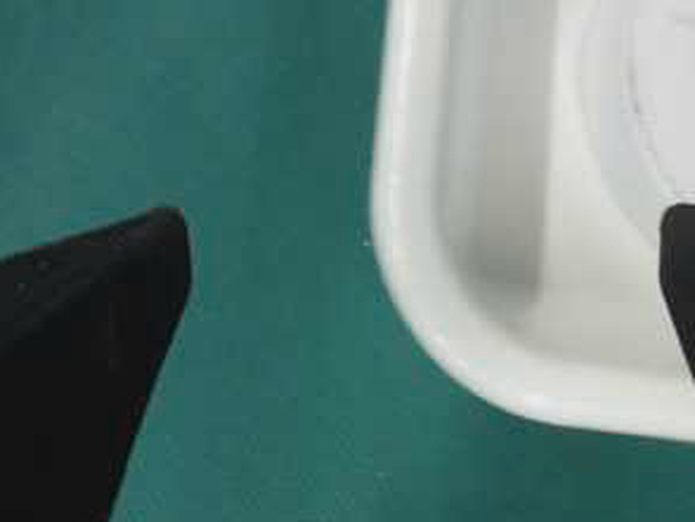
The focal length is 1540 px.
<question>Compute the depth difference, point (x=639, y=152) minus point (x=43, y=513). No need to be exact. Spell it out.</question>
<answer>thirteen centimetres</answer>
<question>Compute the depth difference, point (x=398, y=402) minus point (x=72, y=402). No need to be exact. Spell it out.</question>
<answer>thirteen centimetres</answer>
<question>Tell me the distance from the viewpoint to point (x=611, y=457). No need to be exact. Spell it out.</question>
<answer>twenty-seven centimetres</answer>
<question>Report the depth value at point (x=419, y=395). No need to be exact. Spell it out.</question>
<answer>twenty-six centimetres</answer>
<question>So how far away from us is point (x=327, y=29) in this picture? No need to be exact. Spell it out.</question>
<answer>twenty-seven centimetres</answer>
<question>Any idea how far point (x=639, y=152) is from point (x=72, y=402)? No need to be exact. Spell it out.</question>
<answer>fifteen centimetres</answer>
